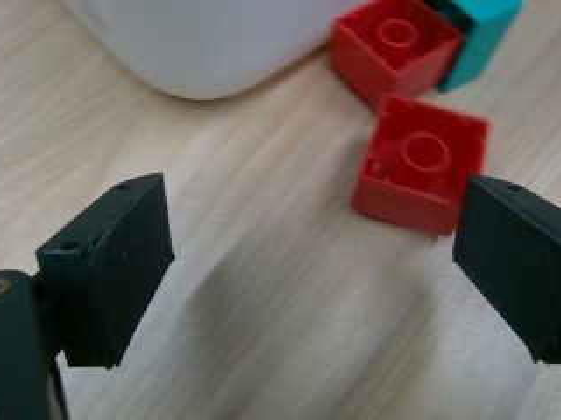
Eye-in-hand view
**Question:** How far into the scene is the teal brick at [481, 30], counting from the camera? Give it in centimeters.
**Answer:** About 12.0 centimeters.

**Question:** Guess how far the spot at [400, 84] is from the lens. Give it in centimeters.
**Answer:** About 12.4 centimeters.

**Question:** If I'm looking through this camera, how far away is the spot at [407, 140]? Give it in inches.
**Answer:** About 4.4 inches.

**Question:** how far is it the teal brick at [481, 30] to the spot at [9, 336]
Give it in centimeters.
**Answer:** About 14.4 centimeters.

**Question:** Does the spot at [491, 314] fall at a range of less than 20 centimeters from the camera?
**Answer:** Yep.

